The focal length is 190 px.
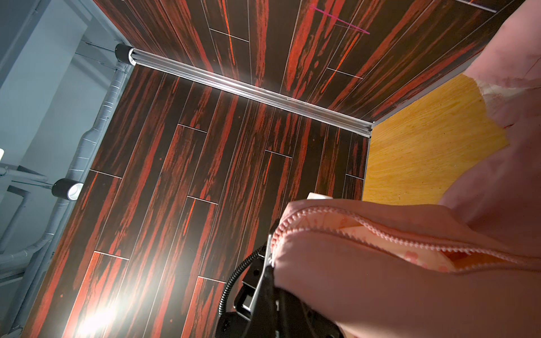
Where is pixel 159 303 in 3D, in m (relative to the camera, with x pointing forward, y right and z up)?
(0.609, -0.374, -0.412)

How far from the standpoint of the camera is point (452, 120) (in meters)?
0.408

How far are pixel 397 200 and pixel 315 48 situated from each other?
1.427ft

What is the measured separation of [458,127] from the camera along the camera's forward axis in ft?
1.293

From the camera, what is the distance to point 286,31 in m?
0.460

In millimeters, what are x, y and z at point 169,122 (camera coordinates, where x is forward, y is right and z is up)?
(706, -398, 158)

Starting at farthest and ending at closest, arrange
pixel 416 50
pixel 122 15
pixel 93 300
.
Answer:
pixel 93 300 → pixel 122 15 → pixel 416 50

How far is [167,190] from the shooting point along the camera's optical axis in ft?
2.184

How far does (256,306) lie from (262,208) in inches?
25.03

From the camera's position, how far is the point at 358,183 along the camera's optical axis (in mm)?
763

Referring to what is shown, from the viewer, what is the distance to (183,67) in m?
0.719

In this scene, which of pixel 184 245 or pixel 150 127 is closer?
pixel 184 245

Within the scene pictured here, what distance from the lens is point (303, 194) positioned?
0.725 metres

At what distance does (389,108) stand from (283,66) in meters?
0.389

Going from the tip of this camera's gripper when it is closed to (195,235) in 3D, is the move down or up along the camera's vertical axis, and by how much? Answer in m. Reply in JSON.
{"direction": "down", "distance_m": 0.171}

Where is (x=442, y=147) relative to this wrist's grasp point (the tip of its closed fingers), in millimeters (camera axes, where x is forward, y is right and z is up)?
(323, 369, 91)

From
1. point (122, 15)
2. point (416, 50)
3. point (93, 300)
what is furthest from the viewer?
point (93, 300)

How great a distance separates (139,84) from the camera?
28.20 inches

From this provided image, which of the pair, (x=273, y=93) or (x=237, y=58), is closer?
(x=237, y=58)

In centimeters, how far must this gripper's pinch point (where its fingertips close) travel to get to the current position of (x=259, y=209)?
61.1

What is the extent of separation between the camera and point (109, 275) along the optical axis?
1.983 ft

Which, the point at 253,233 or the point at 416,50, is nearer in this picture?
the point at 416,50

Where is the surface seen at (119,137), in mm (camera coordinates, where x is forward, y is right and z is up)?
(675, -559, 99)

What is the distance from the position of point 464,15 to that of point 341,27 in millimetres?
212

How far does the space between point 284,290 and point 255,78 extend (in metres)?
0.701

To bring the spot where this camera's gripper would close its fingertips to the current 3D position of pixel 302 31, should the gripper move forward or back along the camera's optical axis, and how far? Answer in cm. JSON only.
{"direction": "forward", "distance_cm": 35.3}

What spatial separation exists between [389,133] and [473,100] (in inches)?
9.53
